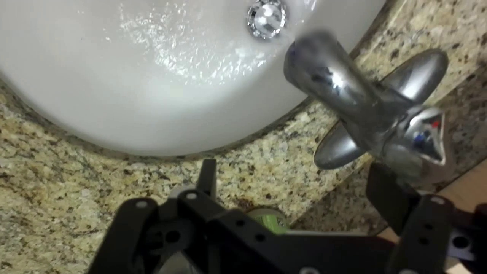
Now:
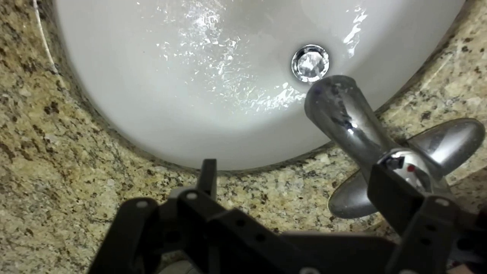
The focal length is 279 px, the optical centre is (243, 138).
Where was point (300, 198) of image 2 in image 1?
[287, 161]
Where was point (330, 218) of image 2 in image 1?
[317, 172]
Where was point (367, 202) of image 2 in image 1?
[351, 149]
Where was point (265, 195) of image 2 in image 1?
[252, 165]
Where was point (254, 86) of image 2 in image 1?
[213, 53]
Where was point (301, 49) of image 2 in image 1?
[255, 4]
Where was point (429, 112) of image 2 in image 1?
[397, 50]
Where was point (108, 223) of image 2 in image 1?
[94, 233]
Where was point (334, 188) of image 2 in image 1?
[317, 144]
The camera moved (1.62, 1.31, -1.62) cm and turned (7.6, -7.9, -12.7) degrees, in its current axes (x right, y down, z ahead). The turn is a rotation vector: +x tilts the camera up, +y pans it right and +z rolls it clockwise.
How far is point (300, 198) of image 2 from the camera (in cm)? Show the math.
In image 1: (287, 161)
Lens distortion: small
With the camera's turn undone = (287, 161) rotated by (-7.6, 7.9, 12.7) degrees = (318, 214)
Parallax in x = 318 - 300 = 18 px
Pixels from centre = 318 - 243 = 75 px
Depth = (focal length * move right - pixels from centre * move ahead) / parallax = (279 * 1.62 - 75 * (-1.62)) / 18 = (451.98 - (-121.5)) / 18 = 573.48 / 18 = 31.9 cm
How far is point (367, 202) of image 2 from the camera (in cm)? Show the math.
In image 1: (351, 149)
Lens distortion: small
With the camera's turn undone = (351, 149) rotated by (-7.6, 7.9, 12.7) degrees = (391, 218)
Parallax in x = 391 - 367 = 24 px
Pixels from centre = 391 - 243 = 148 px
Depth = (focal length * move right - pixels from centre * move ahead) / parallax = (279 * 1.62 - 148 * (-1.62)) / 24 = (451.98 - (-239.76)) / 24 = 691.74 / 24 = 28.8 cm
